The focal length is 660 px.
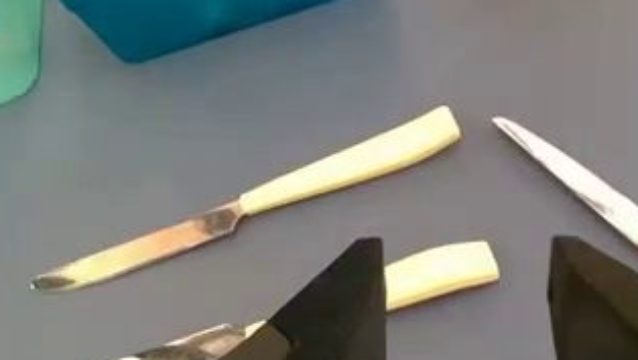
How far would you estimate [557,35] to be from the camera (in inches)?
13.60

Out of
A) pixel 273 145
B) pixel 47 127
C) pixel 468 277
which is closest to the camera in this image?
pixel 468 277

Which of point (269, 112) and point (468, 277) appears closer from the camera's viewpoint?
point (468, 277)

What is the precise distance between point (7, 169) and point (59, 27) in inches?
4.42

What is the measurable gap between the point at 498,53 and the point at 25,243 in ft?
0.86

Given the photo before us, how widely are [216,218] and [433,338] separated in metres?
0.12

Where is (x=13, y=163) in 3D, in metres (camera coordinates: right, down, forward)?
(-0.167, -0.009, 0.387)

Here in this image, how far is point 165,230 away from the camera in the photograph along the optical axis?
0.33 m

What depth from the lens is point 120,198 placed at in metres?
0.35

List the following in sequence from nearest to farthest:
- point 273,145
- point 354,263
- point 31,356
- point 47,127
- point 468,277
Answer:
point 354,263, point 468,277, point 31,356, point 273,145, point 47,127

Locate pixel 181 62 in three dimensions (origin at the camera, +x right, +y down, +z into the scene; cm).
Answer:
(-7.9, -7.0, 40.2)

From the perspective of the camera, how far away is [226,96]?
0.38 m

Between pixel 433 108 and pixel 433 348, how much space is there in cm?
12.7

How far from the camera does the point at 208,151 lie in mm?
357

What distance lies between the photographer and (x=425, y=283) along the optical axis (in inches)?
10.76

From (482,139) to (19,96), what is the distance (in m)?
0.28

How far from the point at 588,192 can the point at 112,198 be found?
236 millimetres

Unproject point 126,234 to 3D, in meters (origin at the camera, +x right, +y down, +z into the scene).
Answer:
(-0.093, 0.027, 0.339)

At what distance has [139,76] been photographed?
1.326 feet

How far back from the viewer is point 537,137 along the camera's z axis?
30.4cm

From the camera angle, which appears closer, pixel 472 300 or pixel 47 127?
pixel 472 300

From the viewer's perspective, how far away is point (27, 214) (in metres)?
0.36

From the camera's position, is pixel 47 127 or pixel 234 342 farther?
pixel 47 127
